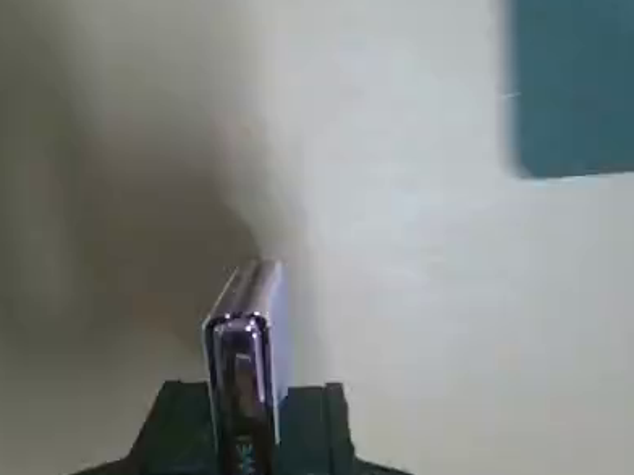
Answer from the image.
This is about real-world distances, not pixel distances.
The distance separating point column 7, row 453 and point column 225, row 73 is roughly 184mm.
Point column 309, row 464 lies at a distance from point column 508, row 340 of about 170mm.
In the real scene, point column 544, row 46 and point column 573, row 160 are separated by 47mm, point to point.
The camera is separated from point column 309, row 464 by 116mm.
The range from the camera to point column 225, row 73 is 244mm.
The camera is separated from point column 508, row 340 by 266mm.
